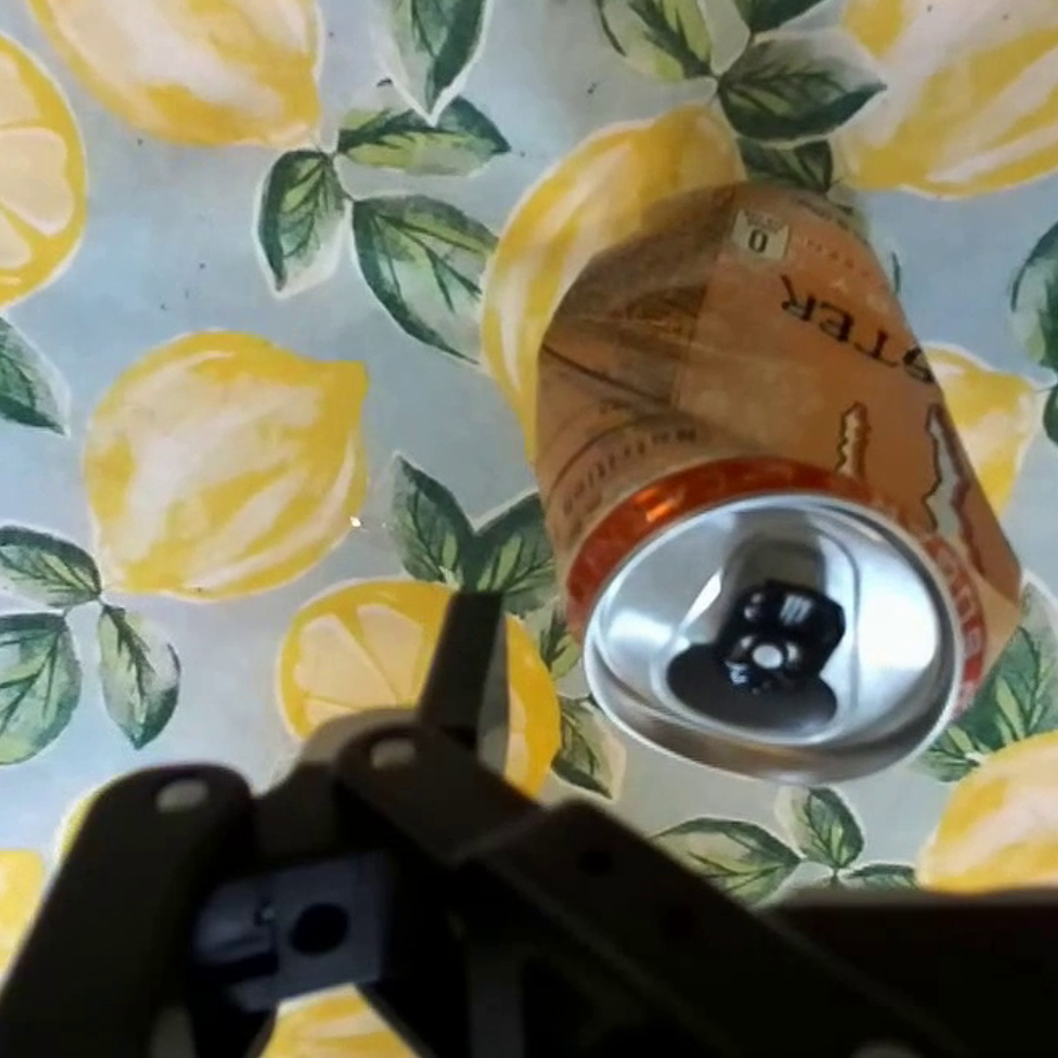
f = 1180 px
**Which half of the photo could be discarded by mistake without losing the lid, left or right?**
Left.

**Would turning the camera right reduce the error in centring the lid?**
Yes.

